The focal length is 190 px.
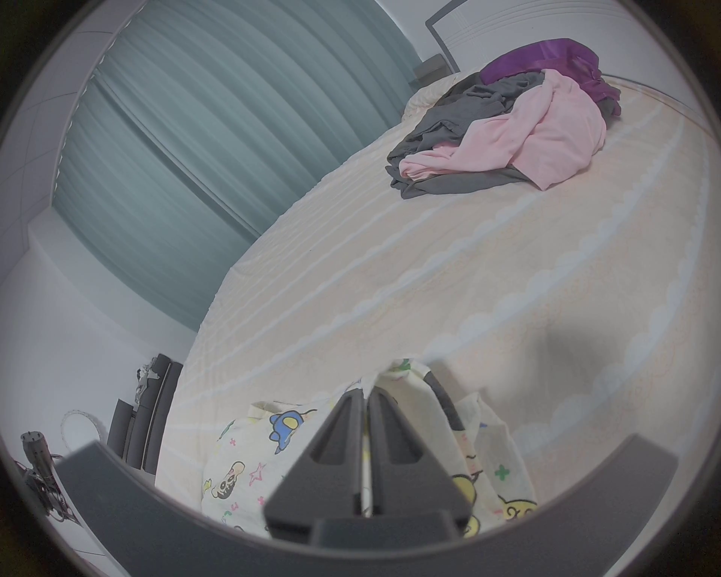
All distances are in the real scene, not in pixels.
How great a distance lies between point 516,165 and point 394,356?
23.5 centimetres

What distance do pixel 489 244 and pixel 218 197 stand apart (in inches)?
64.39

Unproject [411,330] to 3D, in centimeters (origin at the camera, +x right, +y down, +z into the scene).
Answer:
(4.1, 3.3, 15.2)

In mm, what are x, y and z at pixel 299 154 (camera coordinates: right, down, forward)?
(-397, -889, 1098)

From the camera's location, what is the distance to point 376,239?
0.859 feet

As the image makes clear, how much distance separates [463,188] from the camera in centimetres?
20.7

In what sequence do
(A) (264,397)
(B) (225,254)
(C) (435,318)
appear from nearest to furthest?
(C) (435,318)
(A) (264,397)
(B) (225,254)

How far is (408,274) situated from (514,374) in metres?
0.126

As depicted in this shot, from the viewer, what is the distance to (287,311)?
11.82 inches

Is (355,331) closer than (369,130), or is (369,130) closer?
(355,331)

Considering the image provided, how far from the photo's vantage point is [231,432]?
0.469ft

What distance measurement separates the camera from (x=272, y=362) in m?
0.244

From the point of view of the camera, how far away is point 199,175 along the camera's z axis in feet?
3.287

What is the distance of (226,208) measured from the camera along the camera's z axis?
3.942 ft

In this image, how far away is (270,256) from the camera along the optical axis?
608mm

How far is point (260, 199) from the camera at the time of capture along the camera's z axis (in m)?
1.231

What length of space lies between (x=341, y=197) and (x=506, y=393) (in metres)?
0.545

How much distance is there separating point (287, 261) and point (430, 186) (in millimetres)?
357

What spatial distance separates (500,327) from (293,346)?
0.222m

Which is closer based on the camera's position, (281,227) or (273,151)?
(281,227)

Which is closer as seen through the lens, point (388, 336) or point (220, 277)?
point (388, 336)

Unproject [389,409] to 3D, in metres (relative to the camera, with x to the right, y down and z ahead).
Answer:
(0.012, 0.050, 0.073)

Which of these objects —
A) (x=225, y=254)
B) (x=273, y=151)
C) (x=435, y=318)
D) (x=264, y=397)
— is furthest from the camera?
(x=225, y=254)
